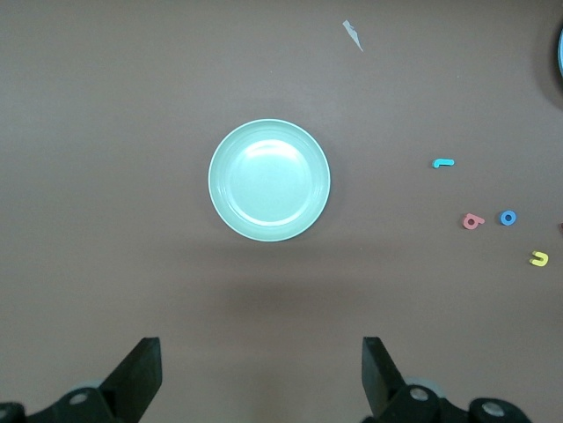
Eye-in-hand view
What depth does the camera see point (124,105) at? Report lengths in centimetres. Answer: 56.8
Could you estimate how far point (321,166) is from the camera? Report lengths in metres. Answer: 0.555
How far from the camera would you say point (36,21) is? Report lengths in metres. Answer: 0.554
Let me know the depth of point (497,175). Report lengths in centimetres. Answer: 56.5
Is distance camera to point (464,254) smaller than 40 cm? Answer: no
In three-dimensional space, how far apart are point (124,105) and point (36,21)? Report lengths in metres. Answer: 0.190
